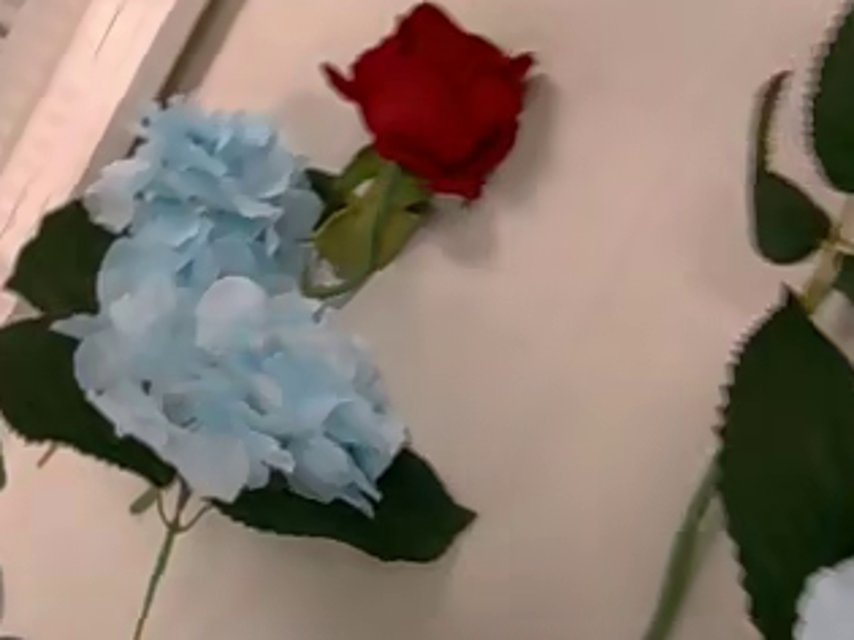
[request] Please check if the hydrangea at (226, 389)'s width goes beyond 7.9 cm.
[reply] yes
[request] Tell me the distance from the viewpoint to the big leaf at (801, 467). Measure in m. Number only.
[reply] 0.237
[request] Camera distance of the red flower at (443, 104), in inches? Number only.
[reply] 16.9
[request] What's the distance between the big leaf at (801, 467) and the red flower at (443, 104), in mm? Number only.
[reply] 228
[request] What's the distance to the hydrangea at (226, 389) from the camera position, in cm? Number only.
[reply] 40.8
